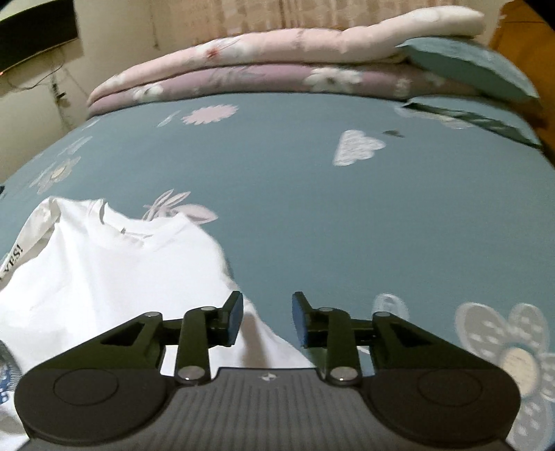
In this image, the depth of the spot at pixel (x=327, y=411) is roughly 4.4 centimeters.
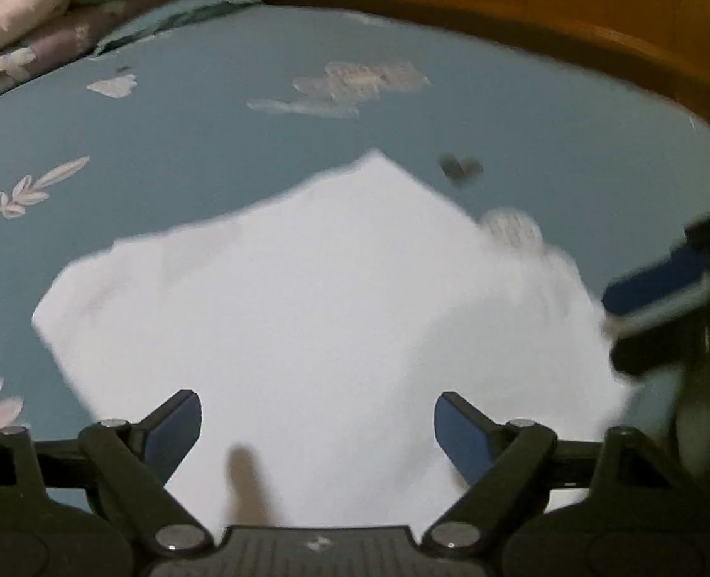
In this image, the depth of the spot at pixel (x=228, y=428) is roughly 19.8 centimeters.
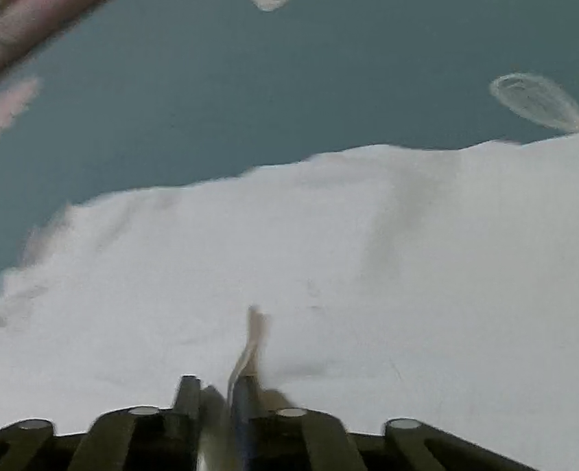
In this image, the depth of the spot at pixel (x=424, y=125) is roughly 22.2 centimeters.
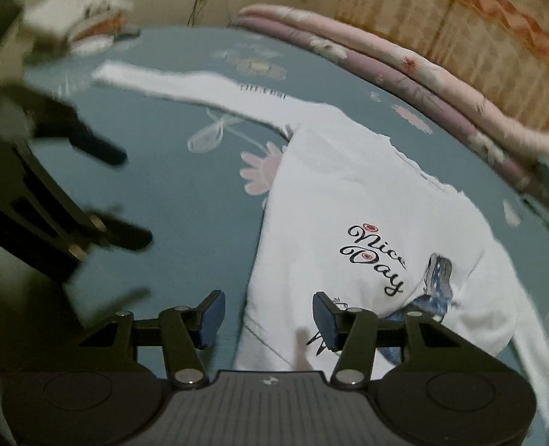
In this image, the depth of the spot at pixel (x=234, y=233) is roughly 24.5 centimeters.
